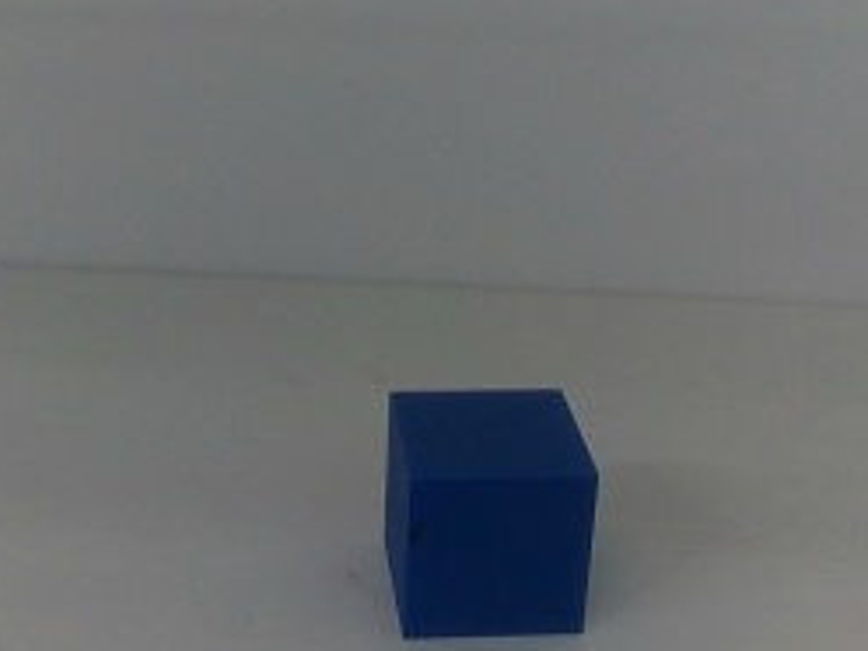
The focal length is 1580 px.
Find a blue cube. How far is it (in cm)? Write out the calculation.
Position in the image: (484, 512)
Opposite edges: (491, 390), (491, 635)
Size in pixels = 635 - 390 = 245 px
Physical size ≈ 6.8 cm
Distance from the camera = focal length × physical size / size in pixels = 1580 × 6.8 / 245 = 43.9 cm
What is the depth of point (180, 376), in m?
0.580
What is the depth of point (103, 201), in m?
0.664
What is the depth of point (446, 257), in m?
0.663
